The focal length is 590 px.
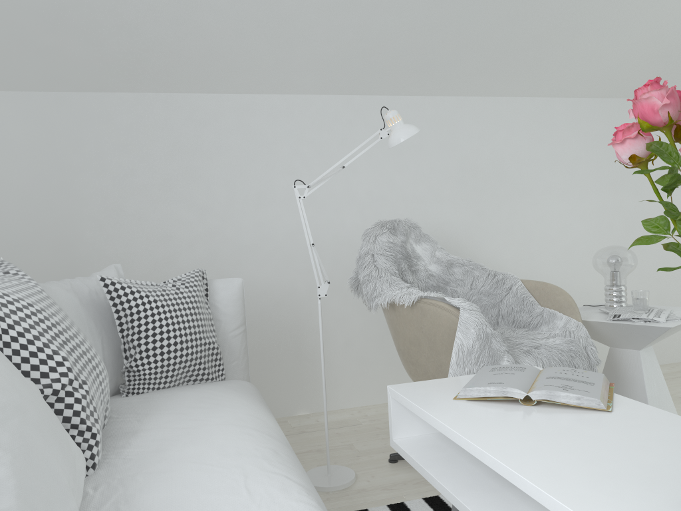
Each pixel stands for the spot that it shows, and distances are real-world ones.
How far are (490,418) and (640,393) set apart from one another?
1.44 metres

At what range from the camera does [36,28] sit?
2375 mm

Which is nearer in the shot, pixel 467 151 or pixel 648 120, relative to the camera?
pixel 648 120

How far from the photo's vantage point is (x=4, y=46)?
2.42m

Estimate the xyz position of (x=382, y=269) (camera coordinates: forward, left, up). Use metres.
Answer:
(2.31, -0.17, -0.05)

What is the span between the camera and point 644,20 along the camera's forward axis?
2.98m

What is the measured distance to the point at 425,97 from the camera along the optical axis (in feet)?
10.4

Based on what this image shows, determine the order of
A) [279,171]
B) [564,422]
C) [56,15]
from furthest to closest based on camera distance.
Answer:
1. [279,171]
2. [56,15]
3. [564,422]

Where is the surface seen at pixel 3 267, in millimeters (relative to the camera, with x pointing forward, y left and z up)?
(1552, 886, -31)

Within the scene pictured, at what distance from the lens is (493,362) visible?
6.10 ft

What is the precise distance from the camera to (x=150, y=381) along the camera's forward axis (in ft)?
6.00

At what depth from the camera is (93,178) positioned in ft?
8.92

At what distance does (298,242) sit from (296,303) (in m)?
0.31

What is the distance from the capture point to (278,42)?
266 cm

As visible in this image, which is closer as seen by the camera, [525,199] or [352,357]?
[352,357]

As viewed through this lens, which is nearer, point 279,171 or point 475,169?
point 279,171

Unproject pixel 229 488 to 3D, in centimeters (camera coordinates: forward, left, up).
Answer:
(115, 22, -45)

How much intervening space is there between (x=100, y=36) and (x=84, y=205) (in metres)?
0.75

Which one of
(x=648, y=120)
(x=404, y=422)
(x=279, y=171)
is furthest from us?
(x=279, y=171)

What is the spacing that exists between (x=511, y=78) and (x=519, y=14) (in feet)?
1.39

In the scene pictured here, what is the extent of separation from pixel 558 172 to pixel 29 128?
2.75 meters

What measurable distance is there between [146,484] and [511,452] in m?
0.70

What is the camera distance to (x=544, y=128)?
3.36 metres
